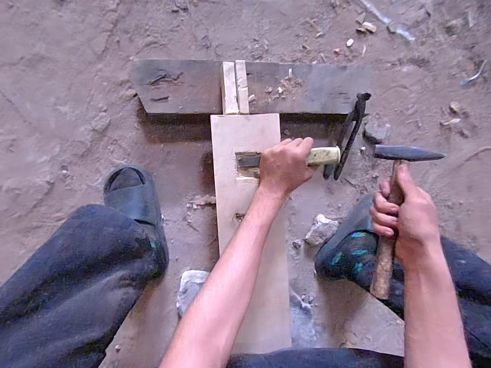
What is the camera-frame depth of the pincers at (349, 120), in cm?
59.0
